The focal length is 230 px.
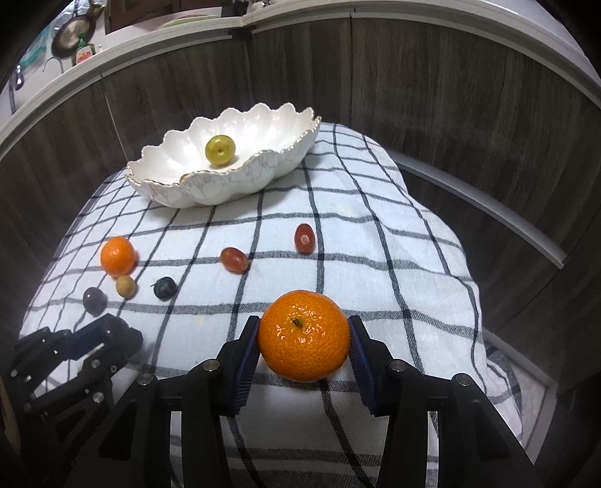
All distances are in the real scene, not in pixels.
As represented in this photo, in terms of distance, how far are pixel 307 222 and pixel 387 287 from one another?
3.98 inches

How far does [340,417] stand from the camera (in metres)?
0.101

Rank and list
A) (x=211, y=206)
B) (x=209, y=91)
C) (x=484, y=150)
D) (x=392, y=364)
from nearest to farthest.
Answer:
(x=392, y=364) → (x=211, y=206) → (x=484, y=150) → (x=209, y=91)

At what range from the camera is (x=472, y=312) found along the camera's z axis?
126mm

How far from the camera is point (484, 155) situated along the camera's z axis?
0.308m

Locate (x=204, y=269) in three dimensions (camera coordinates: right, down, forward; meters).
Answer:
(-0.088, 0.022, 0.198)

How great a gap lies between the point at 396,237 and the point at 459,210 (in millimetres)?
336

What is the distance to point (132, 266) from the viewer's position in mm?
207

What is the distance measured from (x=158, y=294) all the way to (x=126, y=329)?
0.172ft

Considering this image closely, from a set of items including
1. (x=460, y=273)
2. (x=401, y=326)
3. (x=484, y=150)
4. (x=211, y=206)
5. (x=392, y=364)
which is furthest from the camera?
(x=484, y=150)

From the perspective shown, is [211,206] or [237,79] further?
[237,79]

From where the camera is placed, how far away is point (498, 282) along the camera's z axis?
15.72 inches

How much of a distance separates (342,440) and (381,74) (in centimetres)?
54.9

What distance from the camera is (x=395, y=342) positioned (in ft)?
0.407

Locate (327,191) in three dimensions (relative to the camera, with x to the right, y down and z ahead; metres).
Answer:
(0.031, -0.061, 0.264)

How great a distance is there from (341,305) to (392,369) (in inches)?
3.72

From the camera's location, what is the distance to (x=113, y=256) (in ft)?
0.592

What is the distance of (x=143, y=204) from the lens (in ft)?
0.972

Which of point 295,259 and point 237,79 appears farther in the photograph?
point 237,79

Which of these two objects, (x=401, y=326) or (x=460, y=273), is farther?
(x=460, y=273)

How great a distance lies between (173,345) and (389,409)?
0.155 metres

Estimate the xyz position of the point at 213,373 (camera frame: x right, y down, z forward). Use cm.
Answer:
(-3.0, 4.4, 6.7)

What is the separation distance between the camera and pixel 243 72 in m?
0.585
